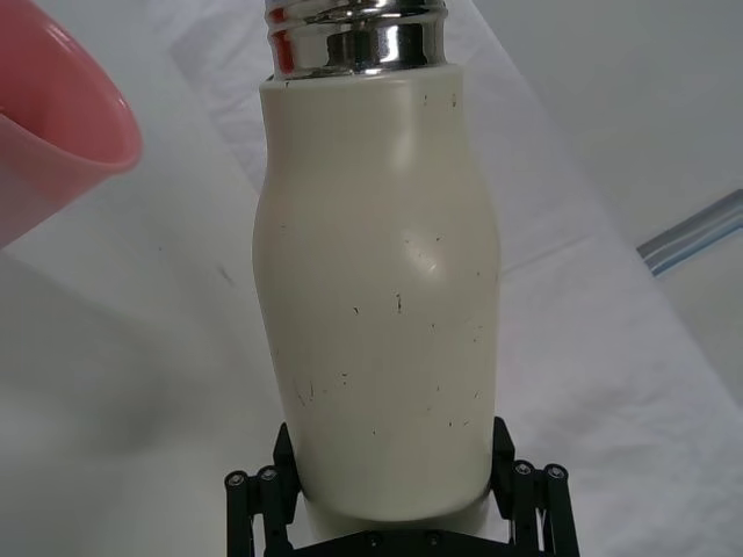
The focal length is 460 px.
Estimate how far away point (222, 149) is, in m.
0.475
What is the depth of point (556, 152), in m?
0.493
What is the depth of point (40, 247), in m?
0.198
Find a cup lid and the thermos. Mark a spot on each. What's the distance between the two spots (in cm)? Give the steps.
Cup lid: pixel (51, 129), depth ≈ 15.1 cm
Thermos: pixel (376, 279), depth ≈ 10.4 cm
Gap in the image plane ≈ 12.0 cm
Depth gap = 15.1 − 10.4 = 4.7 cm
Total distance = √(gap in the image plane² + depth gap²) = √(12.0² + 4.7²) = 12.9 cm
